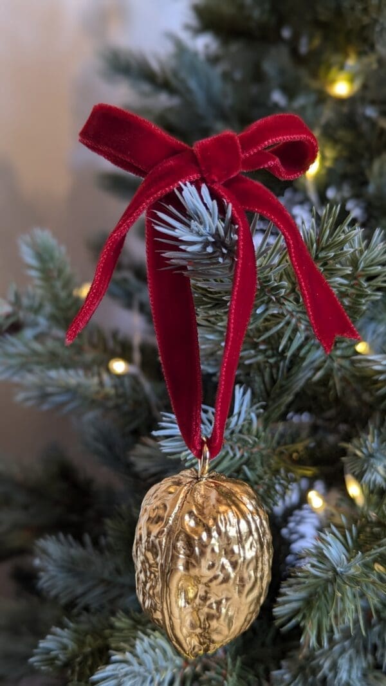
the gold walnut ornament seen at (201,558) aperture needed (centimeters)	3
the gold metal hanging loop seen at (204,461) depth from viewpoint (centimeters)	18
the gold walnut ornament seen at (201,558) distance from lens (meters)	0.16
